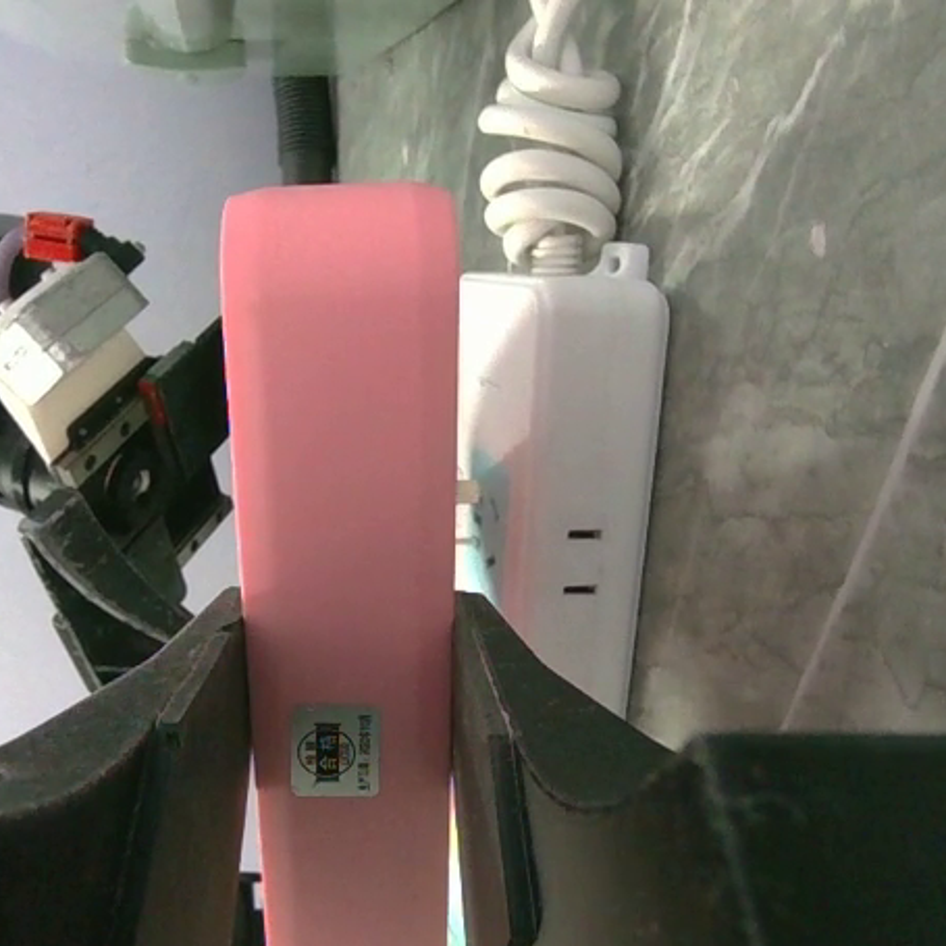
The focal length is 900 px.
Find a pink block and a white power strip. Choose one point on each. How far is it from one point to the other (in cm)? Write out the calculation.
Pink block: pixel (339, 254), depth ≈ 11.3 cm
White power strip: pixel (560, 333), depth ≈ 18.4 cm
Gap across the image ≈ 4.0 cm
Depth gap = 18.4 − 11.3 = 7.1 cm
Straight-line distance = √(gap across the image² + depth gap²) = √(4.0² + 7.1²) = 8.1 cm
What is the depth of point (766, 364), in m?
0.162
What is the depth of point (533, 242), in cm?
21.7
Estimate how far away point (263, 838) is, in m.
0.140
